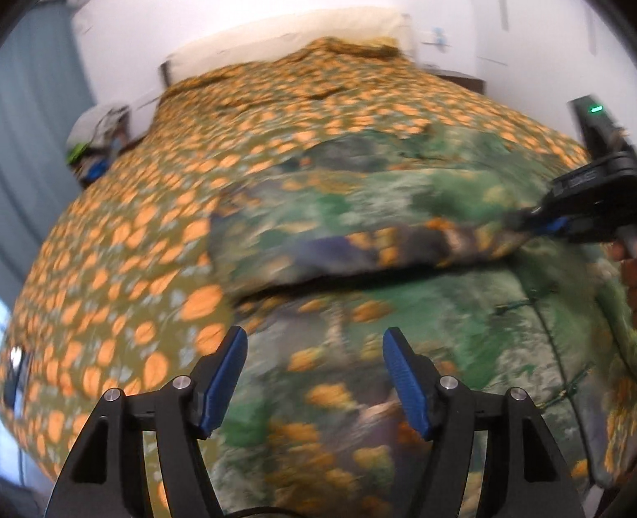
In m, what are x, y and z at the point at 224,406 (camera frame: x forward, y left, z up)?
(0.076, 0.034, -0.053)

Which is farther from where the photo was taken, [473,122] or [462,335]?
[473,122]

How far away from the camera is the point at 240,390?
161 mm

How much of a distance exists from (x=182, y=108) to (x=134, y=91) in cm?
81.3

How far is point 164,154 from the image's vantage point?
72.0 centimetres

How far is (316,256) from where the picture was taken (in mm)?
210

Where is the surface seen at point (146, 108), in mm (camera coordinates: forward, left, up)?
(1428, 1355, 1211)

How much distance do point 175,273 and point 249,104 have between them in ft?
3.08

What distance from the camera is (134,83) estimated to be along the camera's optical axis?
1242 millimetres

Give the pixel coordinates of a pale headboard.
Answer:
(283, 33)

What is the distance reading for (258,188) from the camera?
26.2 centimetres

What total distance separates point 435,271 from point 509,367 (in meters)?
0.11

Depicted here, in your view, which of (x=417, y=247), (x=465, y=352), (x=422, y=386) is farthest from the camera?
(x=417, y=247)

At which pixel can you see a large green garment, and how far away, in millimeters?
(357, 322), 190 millimeters

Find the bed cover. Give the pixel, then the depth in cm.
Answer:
(129, 239), 37.0 cm

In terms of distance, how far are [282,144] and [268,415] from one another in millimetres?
501

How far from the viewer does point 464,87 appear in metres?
1.21

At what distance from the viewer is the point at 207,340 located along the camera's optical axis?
0.22 m

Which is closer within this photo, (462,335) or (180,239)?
(462,335)

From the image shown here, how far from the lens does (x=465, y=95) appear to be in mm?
719
